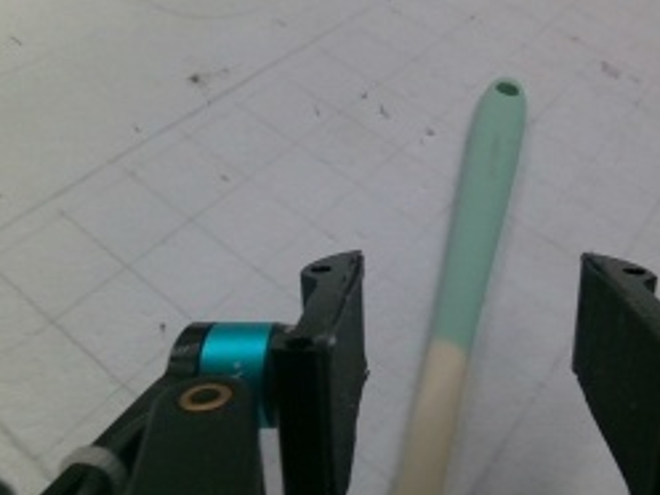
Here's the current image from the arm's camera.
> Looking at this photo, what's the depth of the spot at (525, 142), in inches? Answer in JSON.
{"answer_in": 7.1}
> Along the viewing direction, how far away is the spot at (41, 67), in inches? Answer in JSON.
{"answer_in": 7.6}
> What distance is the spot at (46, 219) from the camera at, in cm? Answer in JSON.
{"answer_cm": 15.7}
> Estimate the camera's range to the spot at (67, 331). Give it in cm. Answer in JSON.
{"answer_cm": 13.8}
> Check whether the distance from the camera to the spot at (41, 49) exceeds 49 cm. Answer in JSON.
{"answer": false}
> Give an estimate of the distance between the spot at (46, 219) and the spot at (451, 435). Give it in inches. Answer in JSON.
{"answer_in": 4.5}
